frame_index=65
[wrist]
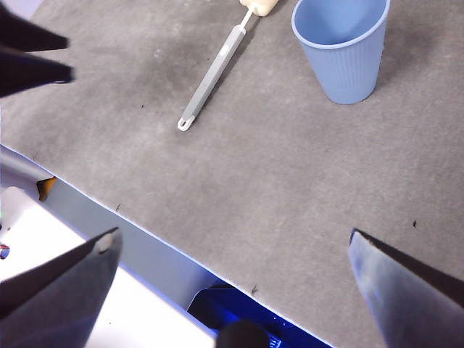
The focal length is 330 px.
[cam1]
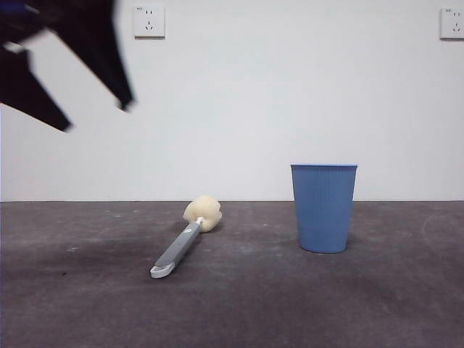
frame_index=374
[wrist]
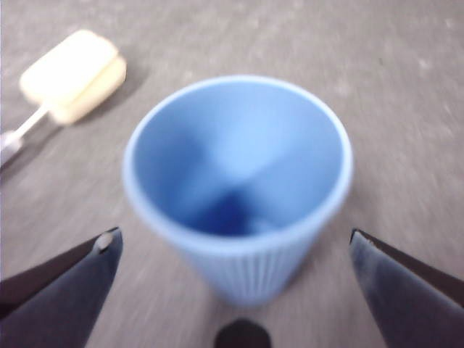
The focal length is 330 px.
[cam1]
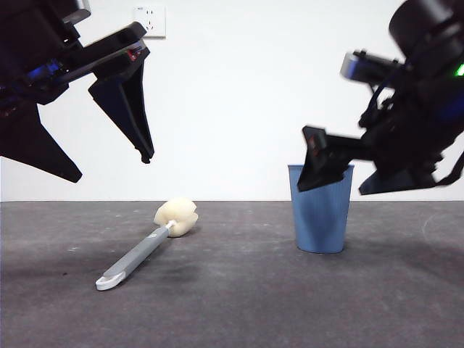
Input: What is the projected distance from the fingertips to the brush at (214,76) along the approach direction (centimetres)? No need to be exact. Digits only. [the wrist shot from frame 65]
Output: 35
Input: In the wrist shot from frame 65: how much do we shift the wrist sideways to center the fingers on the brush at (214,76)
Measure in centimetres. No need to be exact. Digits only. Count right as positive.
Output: -3
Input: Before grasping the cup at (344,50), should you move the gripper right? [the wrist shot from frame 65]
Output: Yep
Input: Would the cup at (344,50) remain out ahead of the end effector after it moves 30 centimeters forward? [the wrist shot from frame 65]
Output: Nope
